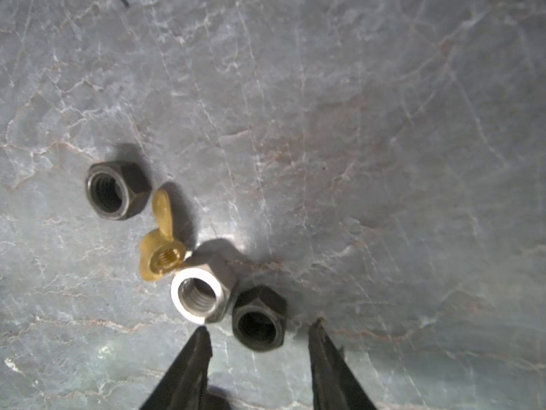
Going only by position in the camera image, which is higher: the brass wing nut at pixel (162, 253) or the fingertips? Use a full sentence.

The brass wing nut at pixel (162, 253) is higher in the camera image.

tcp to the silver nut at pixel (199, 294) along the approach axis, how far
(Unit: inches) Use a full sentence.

In the pointing direction, the distance still to close between the jaws and the silver nut at pixel (199, 294) is 0.7 in.

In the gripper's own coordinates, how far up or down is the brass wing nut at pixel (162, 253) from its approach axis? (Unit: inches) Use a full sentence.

In the gripper's own frame, the vertical correction needed to align with the brass wing nut at pixel (162, 253) is 1.1 in up.

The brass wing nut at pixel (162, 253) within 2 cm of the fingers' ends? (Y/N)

N.

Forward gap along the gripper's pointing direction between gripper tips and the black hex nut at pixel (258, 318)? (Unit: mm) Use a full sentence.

The fingertips would draw level with the black hex nut at pixel (258, 318) after a forward move of 8 mm.

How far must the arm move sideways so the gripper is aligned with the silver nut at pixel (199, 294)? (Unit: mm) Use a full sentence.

The lateral move that lines the hand up with the silver nut at pixel (199, 294) is 24 mm left.

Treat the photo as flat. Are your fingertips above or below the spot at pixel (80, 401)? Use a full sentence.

In the photo, the fingertips are above the spot at pixel (80, 401).

